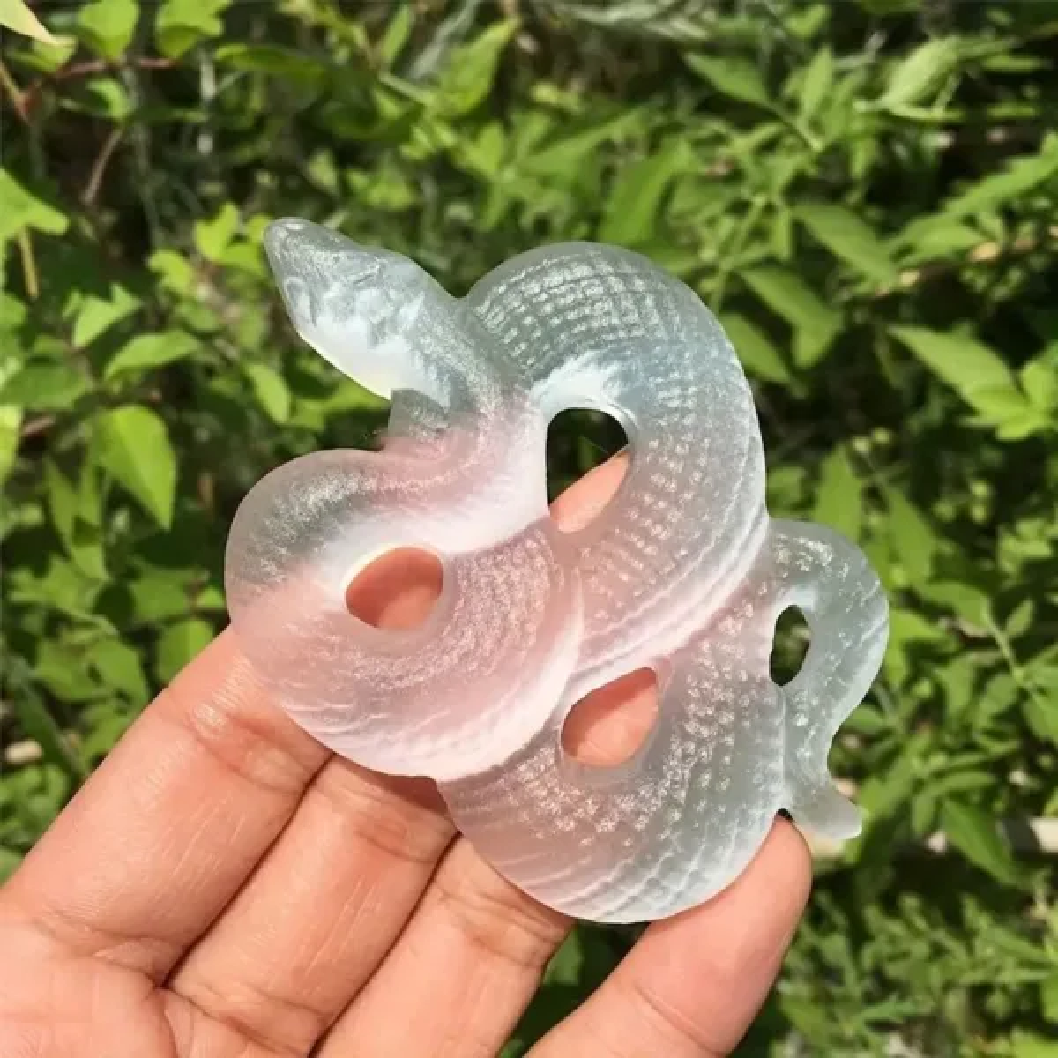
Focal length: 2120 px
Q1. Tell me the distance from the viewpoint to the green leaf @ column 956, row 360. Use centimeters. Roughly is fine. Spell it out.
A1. sixty centimetres

